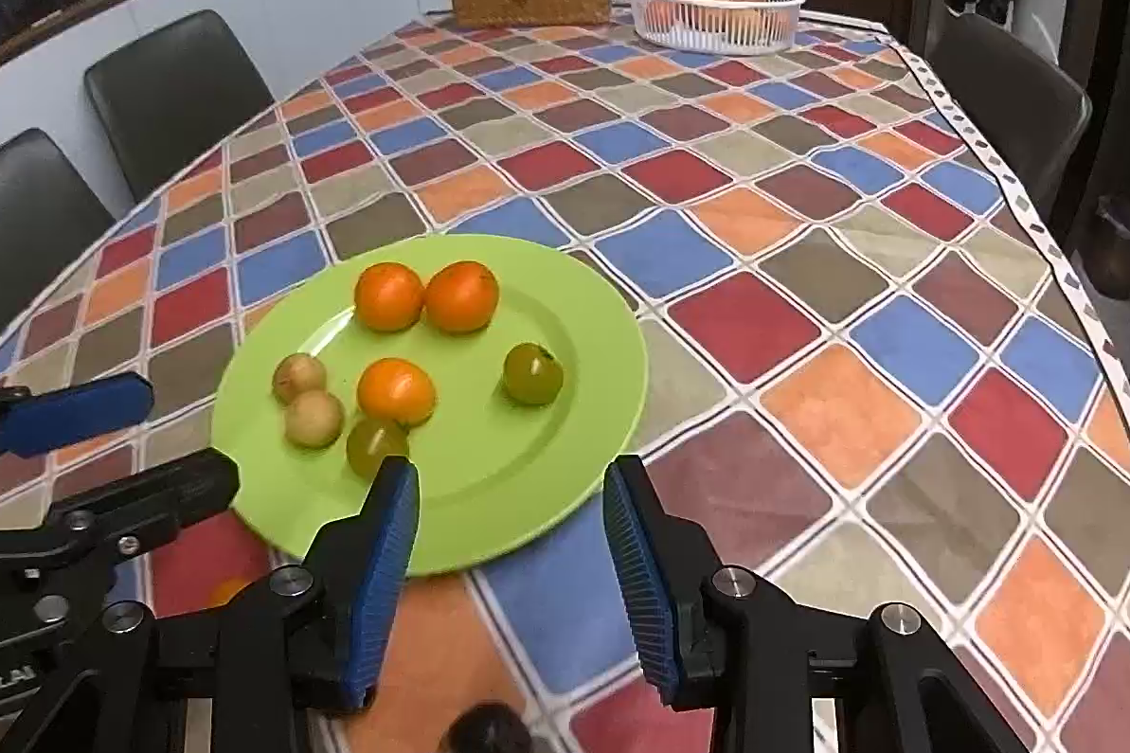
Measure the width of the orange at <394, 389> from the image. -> About 3.7 cm, judging by the image.
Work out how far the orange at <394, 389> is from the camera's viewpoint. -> 26.2 cm from the camera.
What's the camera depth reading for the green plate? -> 24.6 cm, roughly.
